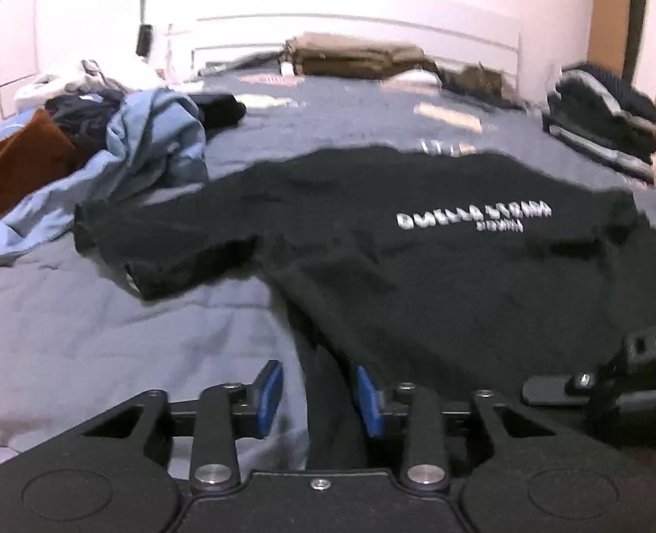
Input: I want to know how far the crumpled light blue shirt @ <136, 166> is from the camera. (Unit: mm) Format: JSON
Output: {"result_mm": 350}
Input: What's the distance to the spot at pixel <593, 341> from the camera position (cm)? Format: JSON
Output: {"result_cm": 21.4}
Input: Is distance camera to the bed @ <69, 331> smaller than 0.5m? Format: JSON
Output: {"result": true}
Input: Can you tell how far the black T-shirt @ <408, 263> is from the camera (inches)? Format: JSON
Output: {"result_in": 10.6}
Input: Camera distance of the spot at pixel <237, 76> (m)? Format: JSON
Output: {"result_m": 1.354}
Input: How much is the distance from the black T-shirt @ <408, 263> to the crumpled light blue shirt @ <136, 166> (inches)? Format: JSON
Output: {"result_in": 11.9}
